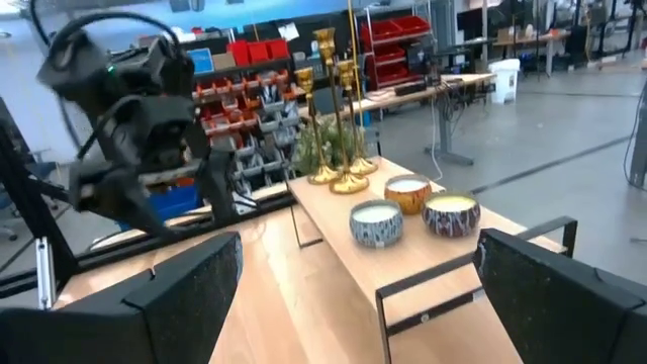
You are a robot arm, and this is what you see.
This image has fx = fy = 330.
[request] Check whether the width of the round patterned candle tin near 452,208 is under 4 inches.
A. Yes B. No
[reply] A
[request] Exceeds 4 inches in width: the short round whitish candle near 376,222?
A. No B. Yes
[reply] A
